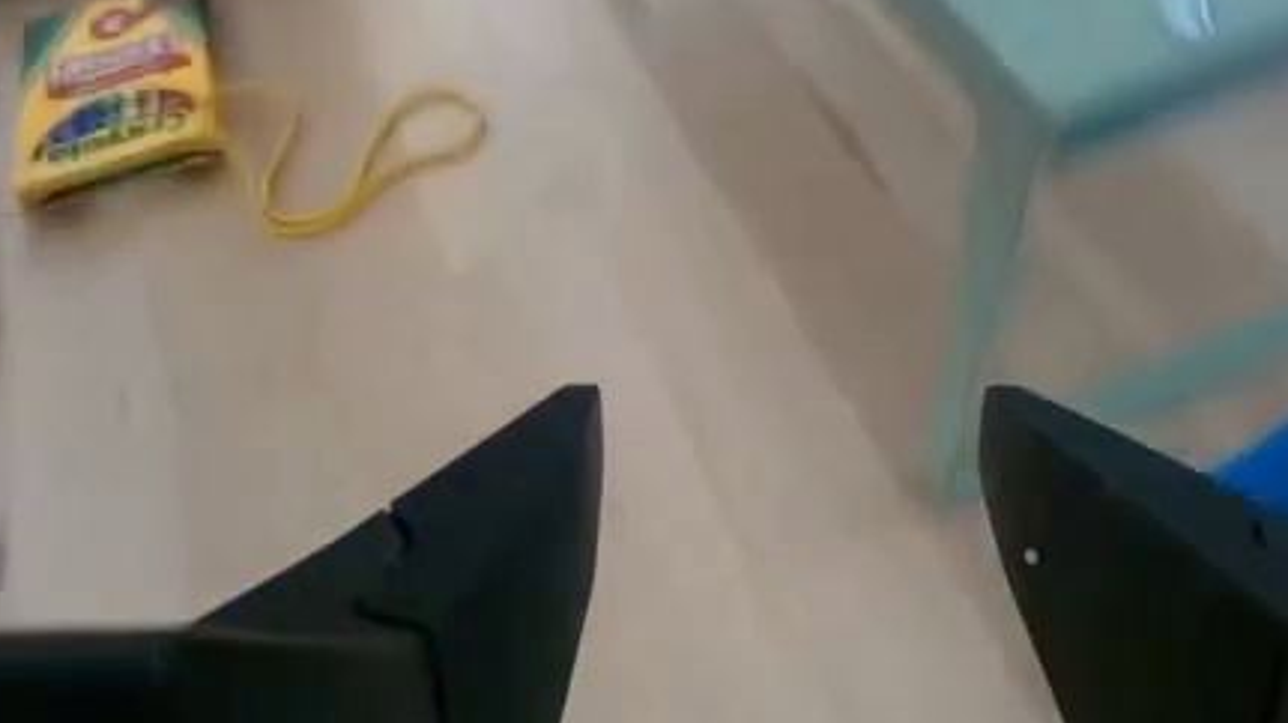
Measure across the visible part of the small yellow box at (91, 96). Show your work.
Actual span ≈ 7.3 cm
Opposite edges: (23, 109), (211, 74)
Span in the image = √((211 - 23)² + (109 - 74)²) = 191 px
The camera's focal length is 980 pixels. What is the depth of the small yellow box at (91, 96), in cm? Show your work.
Distance from the camera = focal length · actual span / span in the image = 980 · 7.3 / 191 = 37.5 cm
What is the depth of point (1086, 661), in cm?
8.4
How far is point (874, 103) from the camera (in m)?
0.35
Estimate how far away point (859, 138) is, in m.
0.34
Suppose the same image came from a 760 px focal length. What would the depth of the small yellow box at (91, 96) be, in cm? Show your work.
Distance from the camera = focal length · actual span / span in the image = 760 · 7.3 / 191 = 29.0 cm
